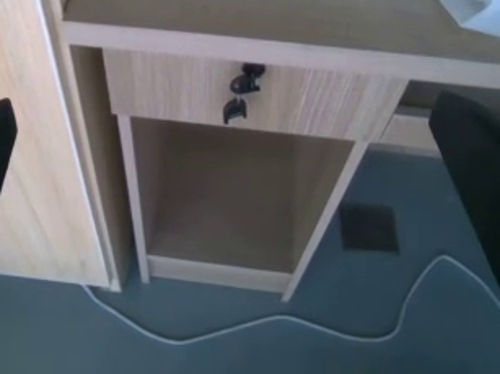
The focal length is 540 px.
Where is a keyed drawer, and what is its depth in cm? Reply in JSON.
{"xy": [318, 103], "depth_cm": 52.0}
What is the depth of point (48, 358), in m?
0.917
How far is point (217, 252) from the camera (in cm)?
91.2
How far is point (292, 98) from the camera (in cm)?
51.6
